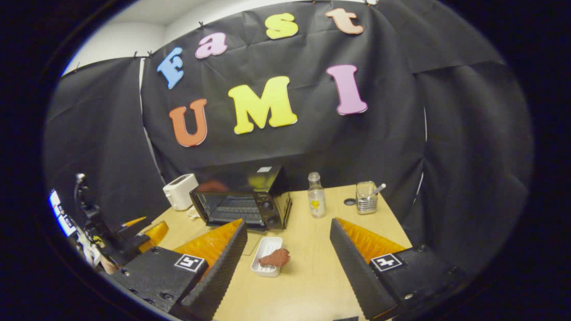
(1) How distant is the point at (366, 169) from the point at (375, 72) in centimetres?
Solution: 62.6 centimetres.
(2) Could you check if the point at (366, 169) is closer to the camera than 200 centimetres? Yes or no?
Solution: Yes.
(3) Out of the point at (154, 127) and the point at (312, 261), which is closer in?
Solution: The point at (312, 261).
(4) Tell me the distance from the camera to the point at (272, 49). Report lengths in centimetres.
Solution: 73.5 centimetres.
